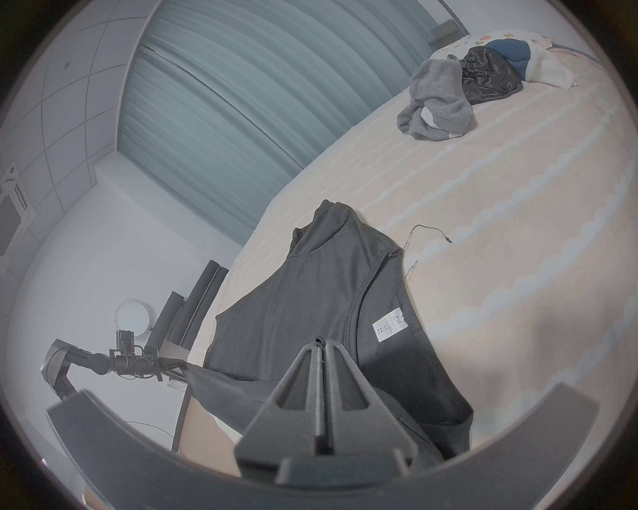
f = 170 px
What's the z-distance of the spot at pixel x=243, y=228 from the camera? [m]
2.41
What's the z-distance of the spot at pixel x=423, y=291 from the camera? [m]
0.14
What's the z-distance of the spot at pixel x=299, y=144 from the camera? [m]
1.35
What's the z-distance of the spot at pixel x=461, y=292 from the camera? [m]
0.12
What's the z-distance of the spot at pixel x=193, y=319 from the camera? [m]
1.67
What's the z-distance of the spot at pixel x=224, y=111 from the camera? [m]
1.17
